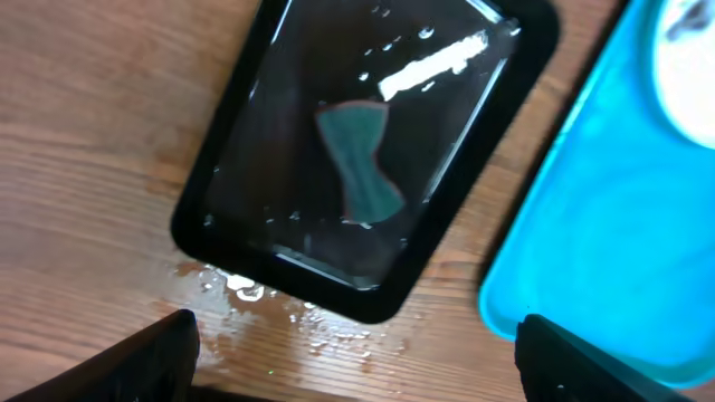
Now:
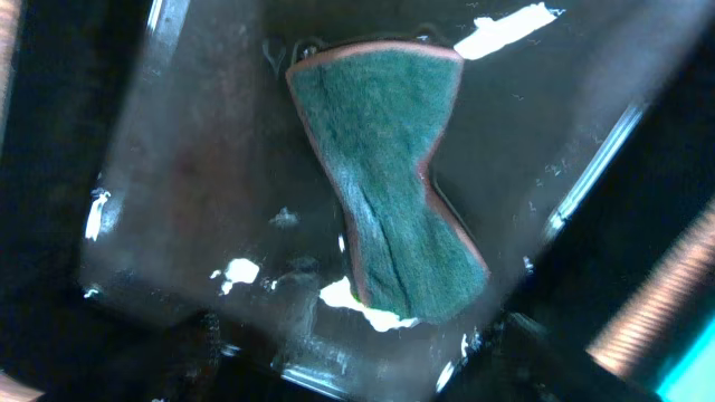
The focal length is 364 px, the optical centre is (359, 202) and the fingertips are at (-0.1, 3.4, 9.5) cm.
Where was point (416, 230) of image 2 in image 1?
[372, 181]
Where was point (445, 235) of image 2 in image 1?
[383, 183]
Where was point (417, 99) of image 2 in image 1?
[369, 126]
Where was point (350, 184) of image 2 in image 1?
[342, 162]
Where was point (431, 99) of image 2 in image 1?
[375, 125]
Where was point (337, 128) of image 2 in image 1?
[337, 138]
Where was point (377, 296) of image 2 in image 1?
[352, 214]
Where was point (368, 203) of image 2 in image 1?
[350, 170]
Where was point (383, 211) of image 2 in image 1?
[357, 173]
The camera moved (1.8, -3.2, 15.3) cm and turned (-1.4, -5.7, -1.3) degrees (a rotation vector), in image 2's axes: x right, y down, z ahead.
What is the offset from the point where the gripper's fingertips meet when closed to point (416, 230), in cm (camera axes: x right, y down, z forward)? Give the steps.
Match in image 1: (372, 181)
Lens distortion: small
With the camera's turn undone = (372, 181) rotated by (1.4, 5.7, 1.3) degrees = (409, 173)
Disparity in y = 173 − 230 = -57 px
Pixels from centre = 173 − 202 = -29 px
Depth = (focal length × move down − pixels from centre × move ahead) ÷ disparity = (364 × (-3.2) − (-29) × 15.3) ÷ (-57) = (-1164.8 − (-443.7)) ÷ (-57) = -721.1 ÷ (-57) = 12.7 cm
Right of the camera = (x − centre x) × depth ÷ focal length = (416 − 359) × 12.7 ÷ 364 = 2.0 cm
Down from the camera = (y − centre y) × depth ÷ focal length = (230 − 202) × 12.7 ÷ 364 = 1.0 cm
From the fingertips = (right, down, depth) − fingertips = (2.0, 1.0, 12.7) − (-0.1, 3.4, 9.5) = (2.1, -2.4, 3.2) cm
Between the fingers? no
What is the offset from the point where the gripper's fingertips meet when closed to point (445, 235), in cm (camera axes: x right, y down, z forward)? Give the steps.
Match in image 1: (383, 183)
Lens distortion: small
With the camera's turn undone = (383, 183) rotated by (1.4, 5.7, 1.3) degrees = (420, 175)
Disparity in y = 175 − 235 = -60 px
Pixels from centre = 175 − 202 = -27 px
Depth = (focal length × move down − pixels from centre × move ahead) ÷ disparity = (364 × (-3.2) − (-27) × 15.3) ÷ (-60) = (-1164.8 − (-413.1)) ÷ (-60) = -751.7 ÷ (-60) = 12.5 cm
Right of the camera = (x − centre x) × depth ÷ focal length = (445 − 359) × 12.5 ÷ 364 = 3.0 cm
Down from the camera = (y − centre y) × depth ÷ focal length = (235 − 202) × 12.5 ÷ 364 = 1.1 cm
From the fingertips = (right, down, depth) − fingertips = (3.0, 1.1, 12.5) − (-0.1, 3.4, 9.5) = (3.1, -2.3, 3.0) cm
Between the fingers? no
